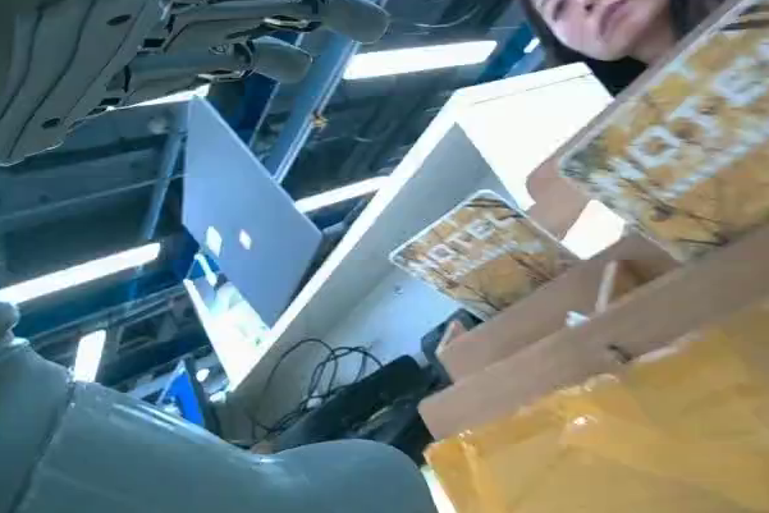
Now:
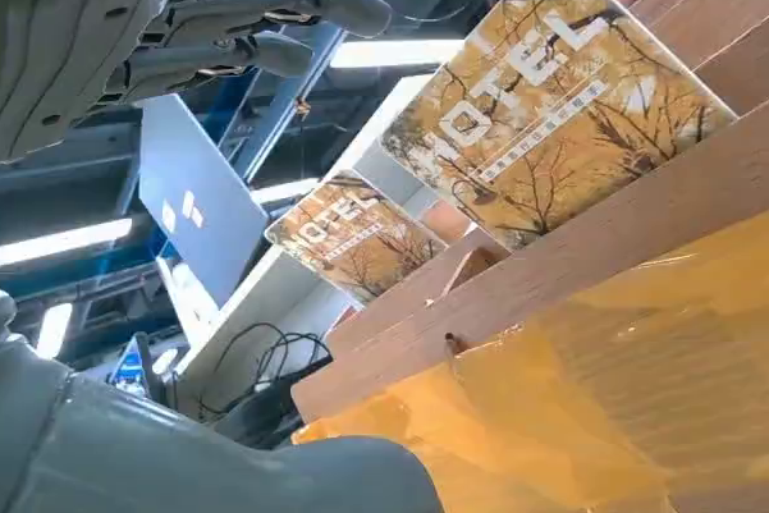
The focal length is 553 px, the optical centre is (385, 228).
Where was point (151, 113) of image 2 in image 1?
[193, 133]
